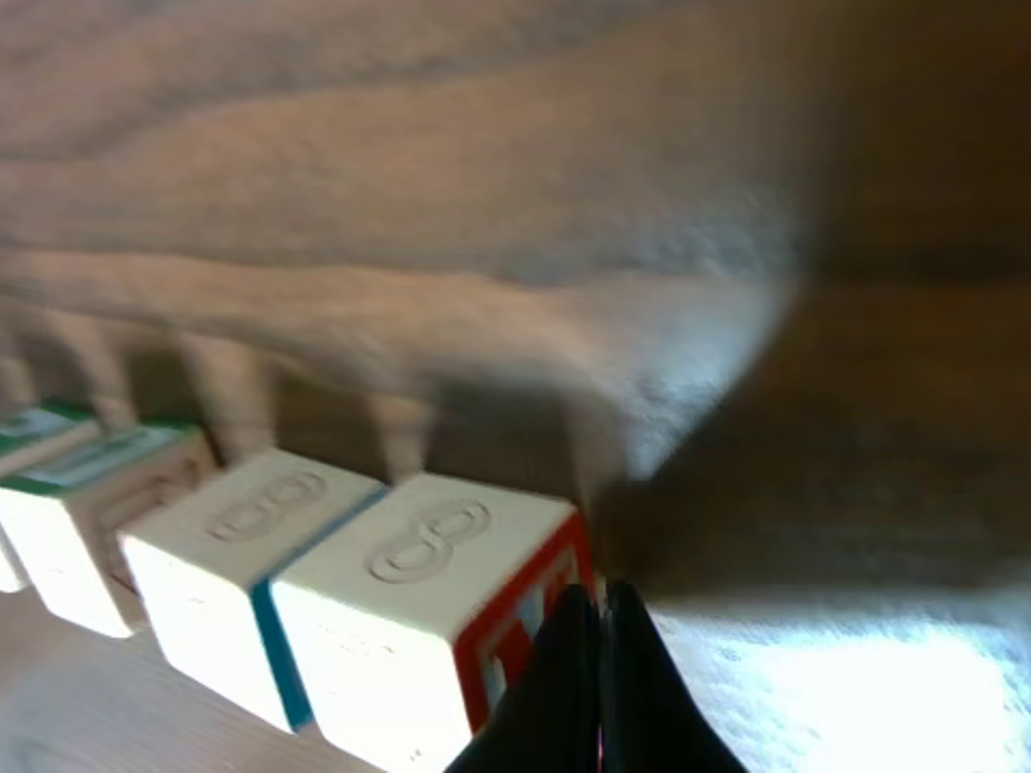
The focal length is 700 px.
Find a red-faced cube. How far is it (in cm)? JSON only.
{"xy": [415, 600], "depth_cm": 8.2}
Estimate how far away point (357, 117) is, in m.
0.09
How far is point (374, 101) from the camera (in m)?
0.09
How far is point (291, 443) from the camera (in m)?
0.13
